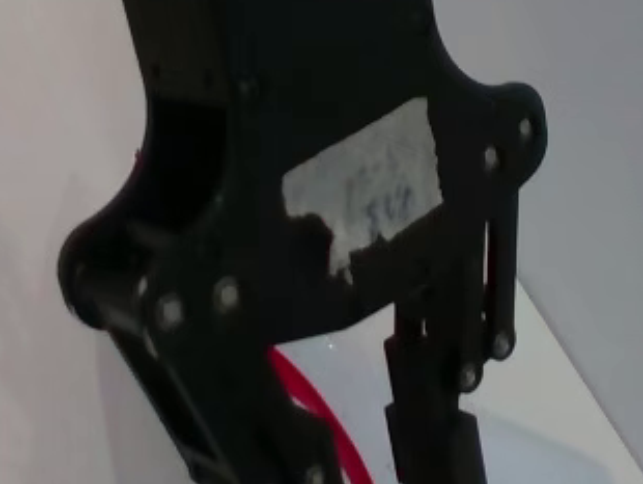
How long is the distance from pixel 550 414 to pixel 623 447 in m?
0.035

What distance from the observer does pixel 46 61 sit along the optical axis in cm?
47.4

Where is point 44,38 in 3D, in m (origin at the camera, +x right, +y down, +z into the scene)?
(-0.104, -0.077, 0.481)

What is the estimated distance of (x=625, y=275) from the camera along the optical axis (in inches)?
19.23

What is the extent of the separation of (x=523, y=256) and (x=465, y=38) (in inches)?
3.89

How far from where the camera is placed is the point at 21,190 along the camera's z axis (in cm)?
42.6

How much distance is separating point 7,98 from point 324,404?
0.156m

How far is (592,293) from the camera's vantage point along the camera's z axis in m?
0.502

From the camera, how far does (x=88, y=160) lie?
1.479ft

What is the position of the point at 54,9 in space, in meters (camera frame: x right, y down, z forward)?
(-0.104, -0.091, 0.496)

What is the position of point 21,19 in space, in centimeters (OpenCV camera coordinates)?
(-11.3, -8.4, 48.2)

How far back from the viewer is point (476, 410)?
46.5cm

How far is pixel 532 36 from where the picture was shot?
0.514 m

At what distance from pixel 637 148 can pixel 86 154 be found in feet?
0.679

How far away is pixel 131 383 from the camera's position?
1.298ft

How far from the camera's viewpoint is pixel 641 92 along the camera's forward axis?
474 mm

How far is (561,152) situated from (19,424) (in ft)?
0.815
